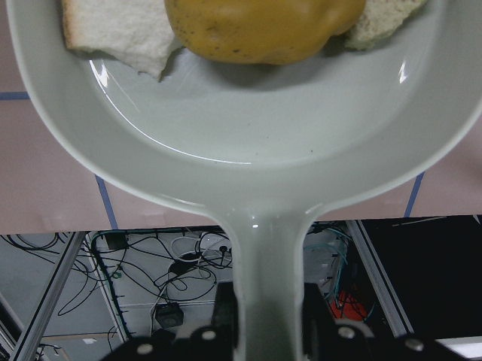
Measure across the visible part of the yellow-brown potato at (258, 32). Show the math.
Physical size ≈ 7.7 cm
Edge pixels: (174, 32), (343, 32)
Apparent size = 343 - 174 = 169 px
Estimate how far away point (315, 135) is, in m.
0.198
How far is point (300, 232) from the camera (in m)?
0.141
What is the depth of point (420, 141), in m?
0.156
